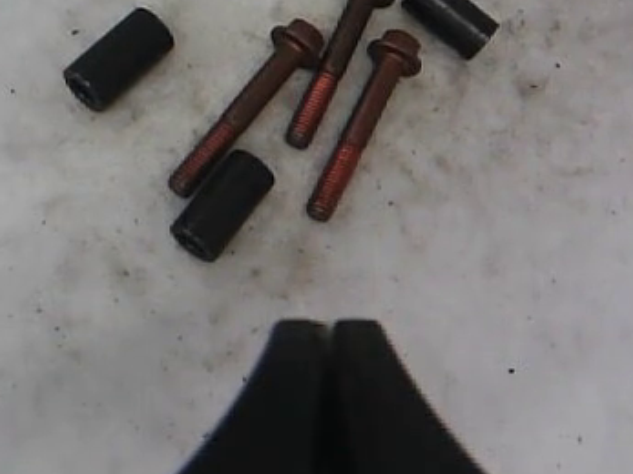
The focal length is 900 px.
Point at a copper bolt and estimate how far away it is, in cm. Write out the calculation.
Pixel: (298, 42)
Edge pixels: (171, 174), (314, 28)
Apparent size = √((314 - 171)² + (174 - 28)²) = 204 px
Physical size ≈ 7.1 cm
Distance = focal length · physical size / apparent size = 900 · 7.1 / 204 = 31.3 cm
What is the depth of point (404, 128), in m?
0.324
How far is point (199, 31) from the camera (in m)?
0.314
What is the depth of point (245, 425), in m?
0.087
